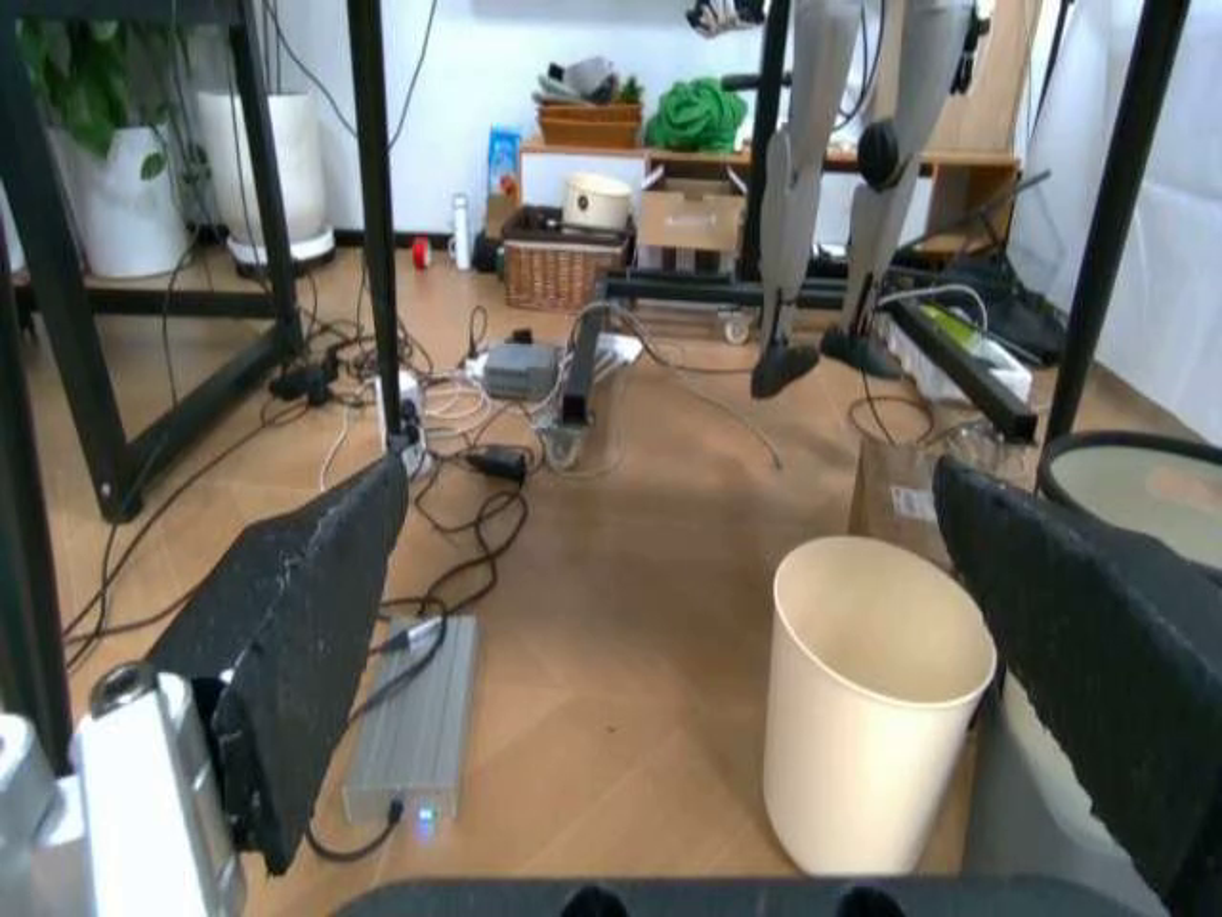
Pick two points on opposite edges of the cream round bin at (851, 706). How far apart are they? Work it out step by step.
True size: about 19.7 cm
Edge pixels: (767, 702), (971, 713)
Size in the image = sqrt((971 - 767)^2 + (713 - 702)^2) = 204 px
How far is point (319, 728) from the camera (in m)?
0.088
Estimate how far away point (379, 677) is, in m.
0.862
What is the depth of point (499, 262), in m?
2.403
